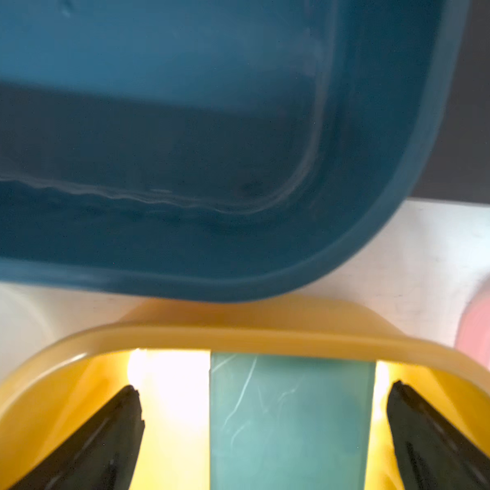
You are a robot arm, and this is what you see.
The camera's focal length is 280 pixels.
Input: gripper right or left of the blue tub at (x=174, y=148)?
Output: Right.
Input: which way vertically in the image should the gripper go to back away from the blue tub at (x=174, y=148), down or up?
Output: Down.
